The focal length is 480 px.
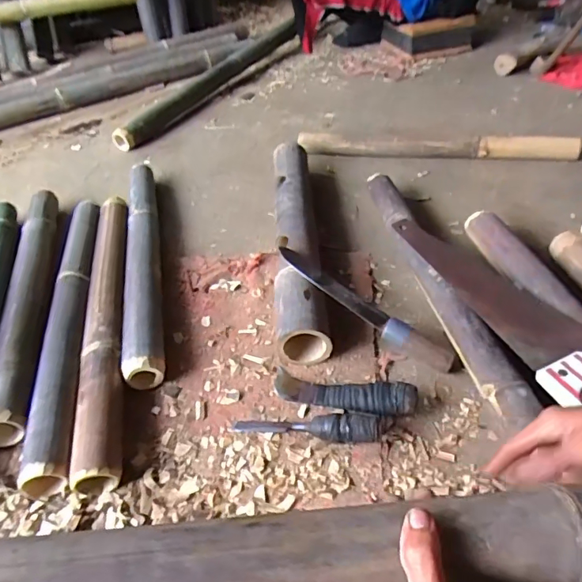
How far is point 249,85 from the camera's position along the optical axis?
1.505 metres

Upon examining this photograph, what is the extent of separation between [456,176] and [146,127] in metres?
0.801

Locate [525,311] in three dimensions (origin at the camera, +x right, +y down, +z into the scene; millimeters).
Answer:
(333, 29, 685)

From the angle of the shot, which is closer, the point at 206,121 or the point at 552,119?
the point at 552,119

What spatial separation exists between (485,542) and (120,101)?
1.583 meters

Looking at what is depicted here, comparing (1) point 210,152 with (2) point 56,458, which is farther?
(1) point 210,152

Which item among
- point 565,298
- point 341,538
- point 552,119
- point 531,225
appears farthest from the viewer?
point 552,119

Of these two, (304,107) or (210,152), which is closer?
(210,152)

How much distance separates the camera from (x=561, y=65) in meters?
1.193

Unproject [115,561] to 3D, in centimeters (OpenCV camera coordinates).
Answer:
(-9.9, 15.3, 27.2)

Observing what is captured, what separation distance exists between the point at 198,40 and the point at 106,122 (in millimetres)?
482

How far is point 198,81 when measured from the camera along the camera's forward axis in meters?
1.463

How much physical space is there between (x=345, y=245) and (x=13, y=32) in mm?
1658

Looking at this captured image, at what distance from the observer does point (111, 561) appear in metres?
0.273

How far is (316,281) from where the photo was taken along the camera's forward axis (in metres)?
0.753

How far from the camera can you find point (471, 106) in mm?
1257

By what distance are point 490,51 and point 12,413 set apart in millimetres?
1475

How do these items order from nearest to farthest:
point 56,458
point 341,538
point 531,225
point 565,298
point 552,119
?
1. point 341,538
2. point 56,458
3. point 565,298
4. point 531,225
5. point 552,119

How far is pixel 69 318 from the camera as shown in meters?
0.776

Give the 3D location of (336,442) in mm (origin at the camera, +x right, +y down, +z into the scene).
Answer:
(58, 194, 619)

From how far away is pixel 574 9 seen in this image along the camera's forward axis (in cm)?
133.3

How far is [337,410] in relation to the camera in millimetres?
651

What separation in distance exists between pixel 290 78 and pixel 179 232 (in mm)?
828
